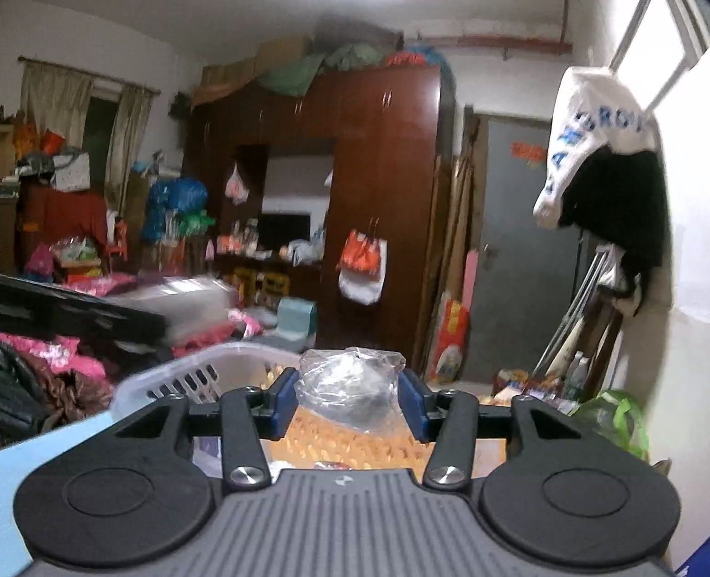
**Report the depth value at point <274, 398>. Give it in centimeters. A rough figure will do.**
Somewhere near 11 cm.

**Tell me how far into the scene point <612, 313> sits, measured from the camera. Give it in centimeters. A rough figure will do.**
Roughly 105 cm from the viewpoint.

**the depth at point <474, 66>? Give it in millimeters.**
2370 mm from the camera.

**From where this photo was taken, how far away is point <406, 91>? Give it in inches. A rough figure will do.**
Its depth is about 84 in.

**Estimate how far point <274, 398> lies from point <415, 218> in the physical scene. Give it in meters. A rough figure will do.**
Around 2.21 m.

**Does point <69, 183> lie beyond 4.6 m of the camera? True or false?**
False

